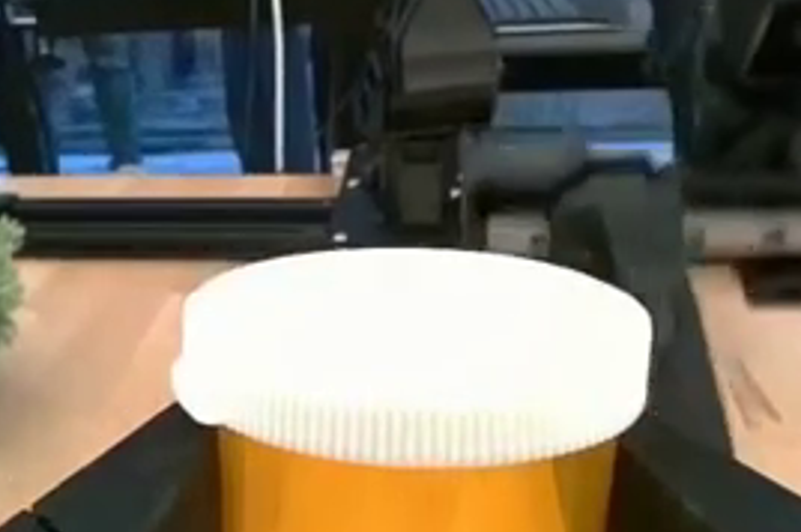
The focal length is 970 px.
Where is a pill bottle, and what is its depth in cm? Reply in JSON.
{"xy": [410, 381], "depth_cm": 8.2}
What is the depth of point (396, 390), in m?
0.08
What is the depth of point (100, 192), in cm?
81.0
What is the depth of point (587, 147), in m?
0.25
